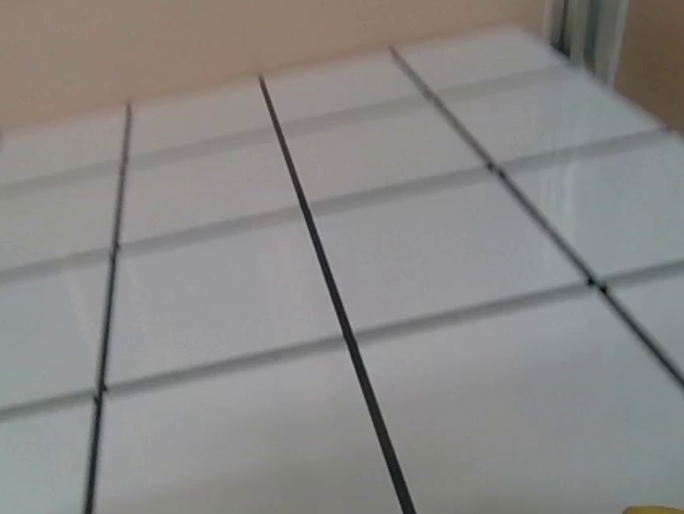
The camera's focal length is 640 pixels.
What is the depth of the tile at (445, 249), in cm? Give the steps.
Actual size ≈ 9.2 cm
Endpoints: (335, 274), (537, 229)
Size in the image = √((537 − 335)² + (274 − 229)²) = 207 px
Depth = focal length × actual size ÷ size in the image = 640 × 9.2 ÷ 207 = 28.4 cm
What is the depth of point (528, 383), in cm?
22.1
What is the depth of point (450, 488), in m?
0.19
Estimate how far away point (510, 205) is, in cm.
30.3
